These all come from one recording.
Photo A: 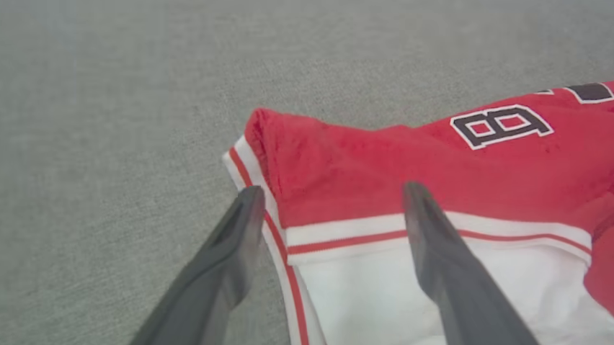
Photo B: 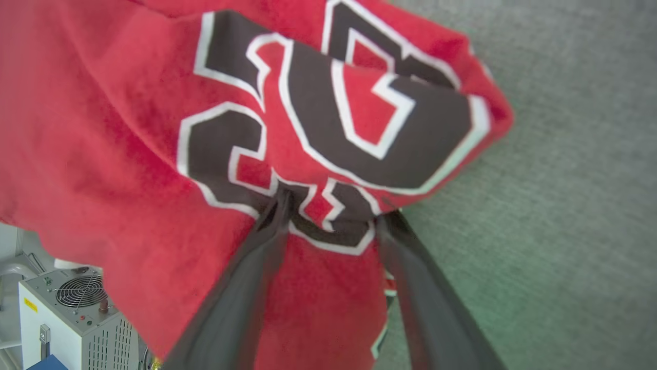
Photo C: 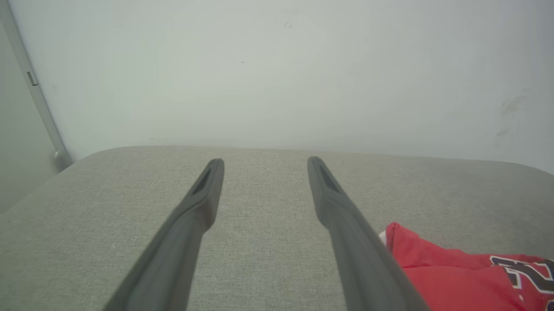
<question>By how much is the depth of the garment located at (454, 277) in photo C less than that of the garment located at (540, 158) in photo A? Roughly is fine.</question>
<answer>4 centimeters</answer>
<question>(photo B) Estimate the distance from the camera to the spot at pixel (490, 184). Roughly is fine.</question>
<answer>8 centimeters</answer>
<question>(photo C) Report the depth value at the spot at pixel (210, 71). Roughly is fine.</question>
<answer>55 centimeters</answer>
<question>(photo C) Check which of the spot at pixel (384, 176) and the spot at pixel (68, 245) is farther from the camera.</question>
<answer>the spot at pixel (384, 176)</answer>
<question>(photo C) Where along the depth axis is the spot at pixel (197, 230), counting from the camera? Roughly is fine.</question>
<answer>7 centimeters</answer>
